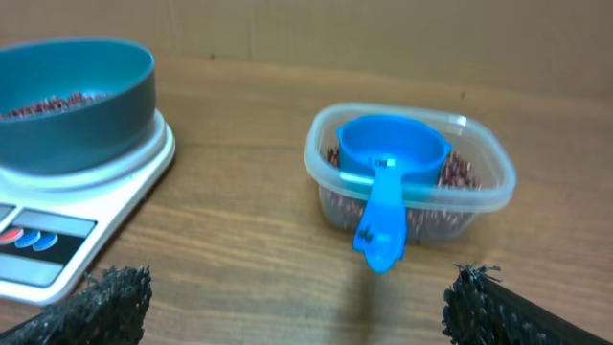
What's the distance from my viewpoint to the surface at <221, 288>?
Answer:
22.7 centimetres.
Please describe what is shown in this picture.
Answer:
A wooden table holds a white digital scale with a teal bowl on it, alongside a clear plastic container of reddish-brown beans in which a blue scoop rests, while the dark tips of a gripper appear at the lower edges.
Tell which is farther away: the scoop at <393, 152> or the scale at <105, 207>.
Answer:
The scoop.
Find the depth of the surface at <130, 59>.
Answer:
32.4 centimetres.
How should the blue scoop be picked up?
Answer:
Grasp it by its handle.
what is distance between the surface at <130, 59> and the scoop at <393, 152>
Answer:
28.7 centimetres.
